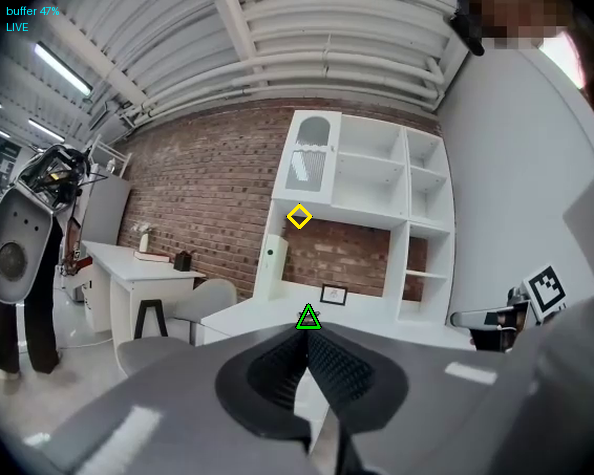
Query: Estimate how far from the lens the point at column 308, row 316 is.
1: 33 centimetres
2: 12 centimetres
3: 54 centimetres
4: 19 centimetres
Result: 3
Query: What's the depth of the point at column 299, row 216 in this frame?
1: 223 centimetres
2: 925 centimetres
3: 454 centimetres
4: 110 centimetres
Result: 4
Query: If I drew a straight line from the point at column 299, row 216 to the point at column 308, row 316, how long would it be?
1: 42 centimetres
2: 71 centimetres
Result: 2
